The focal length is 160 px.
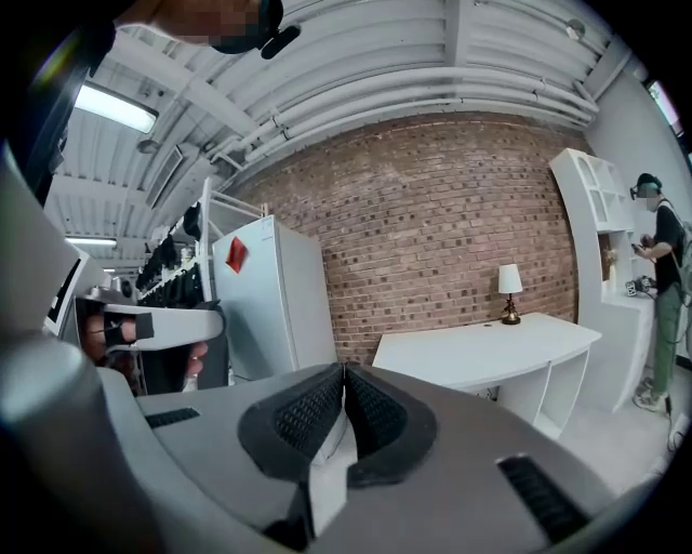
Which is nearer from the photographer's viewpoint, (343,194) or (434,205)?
(434,205)

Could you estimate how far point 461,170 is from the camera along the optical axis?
37.73 inches

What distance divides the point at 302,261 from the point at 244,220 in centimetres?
85.5

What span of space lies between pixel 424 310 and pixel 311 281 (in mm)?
785

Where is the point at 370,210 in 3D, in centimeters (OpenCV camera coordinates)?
(16.3, -50.2, 116.0)

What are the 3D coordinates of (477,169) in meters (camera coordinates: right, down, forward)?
(0.989, -0.832, 0.920)

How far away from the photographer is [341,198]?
1.22m

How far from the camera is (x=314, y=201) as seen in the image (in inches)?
50.72

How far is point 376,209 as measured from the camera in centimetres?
114.7

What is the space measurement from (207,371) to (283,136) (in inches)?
67.45

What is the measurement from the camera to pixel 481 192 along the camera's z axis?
92.5cm

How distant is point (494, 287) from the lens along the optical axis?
0.92m

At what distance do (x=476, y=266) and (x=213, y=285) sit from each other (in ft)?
5.65

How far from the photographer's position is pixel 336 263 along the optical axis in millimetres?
1241

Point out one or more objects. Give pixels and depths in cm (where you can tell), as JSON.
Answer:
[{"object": "lamp", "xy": [508, 284]}, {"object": "desk", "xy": [487, 346], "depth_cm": 64.4}, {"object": "person", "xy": [662, 292]}]

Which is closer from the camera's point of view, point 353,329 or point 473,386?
point 473,386

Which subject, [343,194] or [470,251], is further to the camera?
[343,194]

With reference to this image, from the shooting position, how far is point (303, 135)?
3.649 feet
